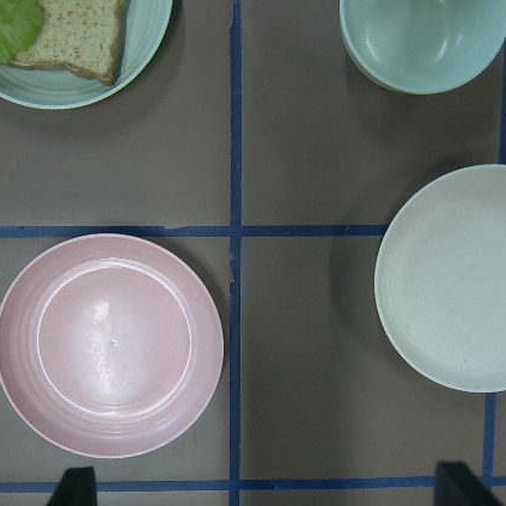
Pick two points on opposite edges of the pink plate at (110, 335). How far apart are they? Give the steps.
Real size ≈ 20.3 cm
Edges: (108, 235), (108, 457)
Size in pixels = 457 - 235 = 222 px
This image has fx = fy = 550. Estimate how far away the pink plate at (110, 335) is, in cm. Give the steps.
Distance = focal length * real size / size in pixels = 550 * 20.3 / 222 = 50.3 cm
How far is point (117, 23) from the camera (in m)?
0.460
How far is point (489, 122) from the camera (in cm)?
49.6
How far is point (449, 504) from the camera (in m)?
0.138
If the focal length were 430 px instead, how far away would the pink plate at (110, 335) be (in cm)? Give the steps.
Distance = focal length * real size / size in pixels = 430 * 20.3 / 222 = 39.3 cm
